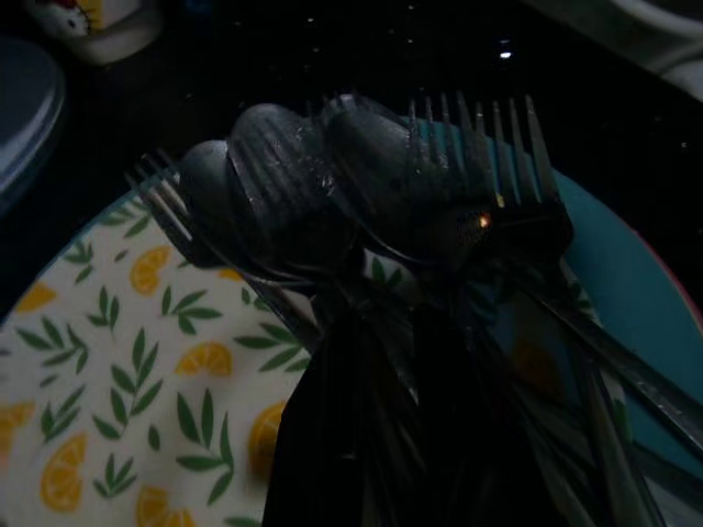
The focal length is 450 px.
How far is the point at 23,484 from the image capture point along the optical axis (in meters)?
0.128

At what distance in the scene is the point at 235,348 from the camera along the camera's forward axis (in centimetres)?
14.0

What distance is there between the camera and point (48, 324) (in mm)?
154

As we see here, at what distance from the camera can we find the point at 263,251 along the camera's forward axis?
118 mm

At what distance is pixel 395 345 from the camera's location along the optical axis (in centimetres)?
10.4

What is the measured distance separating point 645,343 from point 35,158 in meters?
0.273

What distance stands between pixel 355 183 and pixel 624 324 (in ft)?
0.267

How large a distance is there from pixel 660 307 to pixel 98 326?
17.1 centimetres

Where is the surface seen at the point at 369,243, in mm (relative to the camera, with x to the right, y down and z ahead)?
(4, -4, 116)

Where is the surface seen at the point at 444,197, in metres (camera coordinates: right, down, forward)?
(0.023, -0.015, 0.114)

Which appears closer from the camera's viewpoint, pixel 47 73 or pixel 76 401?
pixel 76 401

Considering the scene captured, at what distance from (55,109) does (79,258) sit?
0.425 feet

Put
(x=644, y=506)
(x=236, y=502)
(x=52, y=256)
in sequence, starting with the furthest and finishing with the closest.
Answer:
(x=52, y=256) → (x=236, y=502) → (x=644, y=506)

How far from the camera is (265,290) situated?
0.130 metres

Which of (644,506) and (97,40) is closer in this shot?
(644,506)

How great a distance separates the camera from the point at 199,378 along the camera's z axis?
13.7 centimetres

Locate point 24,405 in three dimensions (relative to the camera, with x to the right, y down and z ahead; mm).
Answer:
(-104, 48, 141)

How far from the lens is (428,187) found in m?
0.117

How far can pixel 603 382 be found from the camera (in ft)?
0.308

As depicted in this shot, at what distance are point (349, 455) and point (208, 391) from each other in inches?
3.09

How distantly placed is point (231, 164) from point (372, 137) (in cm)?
4.4

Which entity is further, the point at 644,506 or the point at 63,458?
the point at 63,458

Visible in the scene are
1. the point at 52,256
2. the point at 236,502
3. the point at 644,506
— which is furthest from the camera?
the point at 52,256
